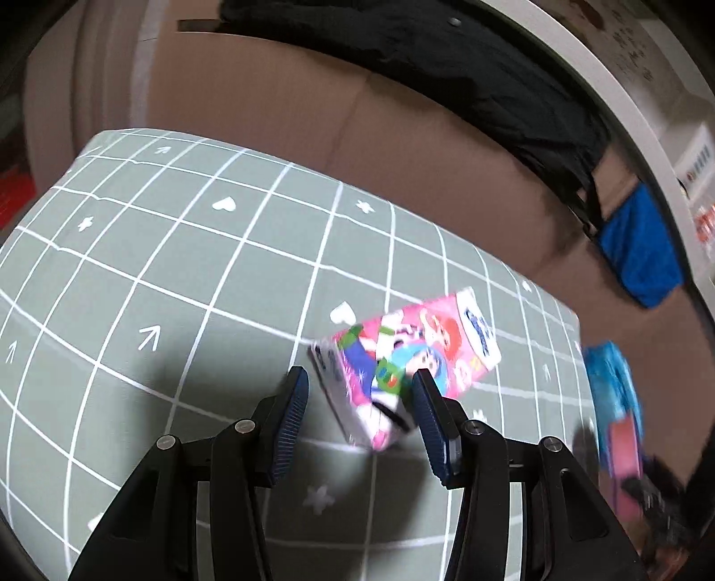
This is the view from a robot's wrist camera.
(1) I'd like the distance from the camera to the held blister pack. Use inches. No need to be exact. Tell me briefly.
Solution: I don't see any held blister pack in this image.
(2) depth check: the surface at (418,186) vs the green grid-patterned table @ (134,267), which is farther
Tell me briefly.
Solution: It would be the surface at (418,186).
